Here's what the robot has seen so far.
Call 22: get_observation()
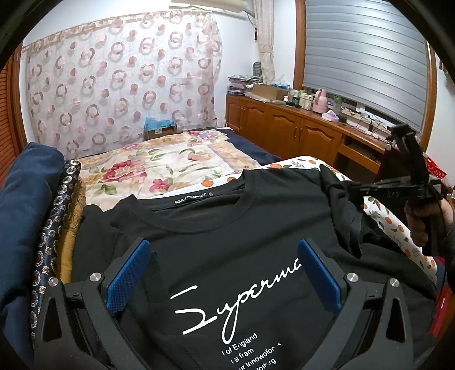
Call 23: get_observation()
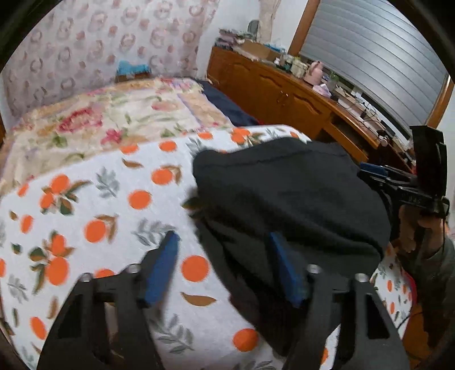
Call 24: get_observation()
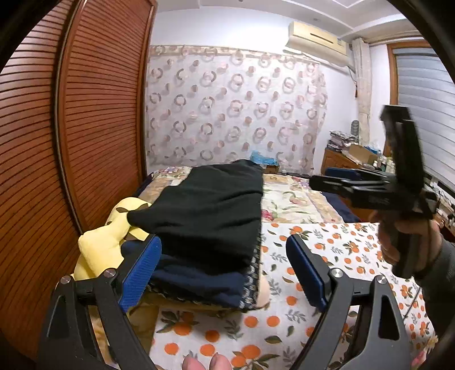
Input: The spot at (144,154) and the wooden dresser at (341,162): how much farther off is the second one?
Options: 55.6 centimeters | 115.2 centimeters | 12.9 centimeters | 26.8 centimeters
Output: 55.6 centimeters
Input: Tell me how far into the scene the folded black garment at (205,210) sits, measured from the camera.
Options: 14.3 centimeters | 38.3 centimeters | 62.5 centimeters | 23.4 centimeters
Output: 23.4 centimeters
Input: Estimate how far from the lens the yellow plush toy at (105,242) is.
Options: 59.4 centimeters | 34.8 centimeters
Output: 34.8 centimeters
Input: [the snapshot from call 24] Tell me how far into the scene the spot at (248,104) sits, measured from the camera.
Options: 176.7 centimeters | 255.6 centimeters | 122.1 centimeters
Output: 176.7 centimeters
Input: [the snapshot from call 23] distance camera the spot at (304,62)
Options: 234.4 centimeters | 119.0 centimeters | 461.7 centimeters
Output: 119.0 centimeters
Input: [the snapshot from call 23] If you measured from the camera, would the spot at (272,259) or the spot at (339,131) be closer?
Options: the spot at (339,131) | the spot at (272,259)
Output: the spot at (272,259)
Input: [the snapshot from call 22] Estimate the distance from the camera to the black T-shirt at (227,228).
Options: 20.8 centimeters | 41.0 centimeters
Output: 20.8 centimeters
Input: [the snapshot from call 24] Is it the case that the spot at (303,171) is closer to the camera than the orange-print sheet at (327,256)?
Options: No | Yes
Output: No
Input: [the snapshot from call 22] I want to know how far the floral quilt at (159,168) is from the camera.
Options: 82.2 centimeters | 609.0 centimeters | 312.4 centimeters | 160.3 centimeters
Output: 82.2 centimeters
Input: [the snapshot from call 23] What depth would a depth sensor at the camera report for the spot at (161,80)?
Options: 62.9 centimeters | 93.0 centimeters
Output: 93.0 centimeters
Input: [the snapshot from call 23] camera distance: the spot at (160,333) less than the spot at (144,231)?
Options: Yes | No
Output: Yes
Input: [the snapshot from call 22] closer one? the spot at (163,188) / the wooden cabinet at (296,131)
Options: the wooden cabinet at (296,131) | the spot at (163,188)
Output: the spot at (163,188)
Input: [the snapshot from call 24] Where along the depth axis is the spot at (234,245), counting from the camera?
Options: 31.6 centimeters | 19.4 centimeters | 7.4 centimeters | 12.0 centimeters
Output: 19.4 centimeters
